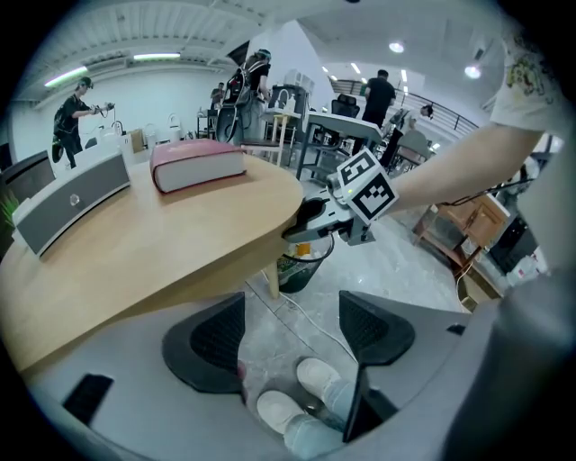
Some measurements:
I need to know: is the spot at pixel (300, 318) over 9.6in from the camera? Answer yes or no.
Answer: yes
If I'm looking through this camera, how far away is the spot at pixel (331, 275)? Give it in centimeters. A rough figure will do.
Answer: 66cm
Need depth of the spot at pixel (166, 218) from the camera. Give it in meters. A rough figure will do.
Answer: 0.14m
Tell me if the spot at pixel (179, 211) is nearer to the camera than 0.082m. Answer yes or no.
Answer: no
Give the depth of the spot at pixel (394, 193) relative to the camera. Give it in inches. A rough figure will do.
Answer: 6in
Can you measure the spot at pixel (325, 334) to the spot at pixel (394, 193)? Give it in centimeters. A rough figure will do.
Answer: 54cm
